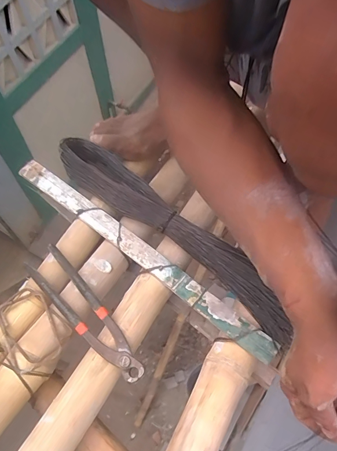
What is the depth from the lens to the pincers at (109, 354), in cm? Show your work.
Opposite edges: (29, 264), (126, 381)
Physical span across the line of sight ≈ 19.7 cm
Span in the image = √((126 - 29)² + (381 - 264)²) = 152 px
Focal length ≈ 350 px
Depth = focal length × physical span / span in the image = 350 × 19.7 / 152 = 45.4 cm
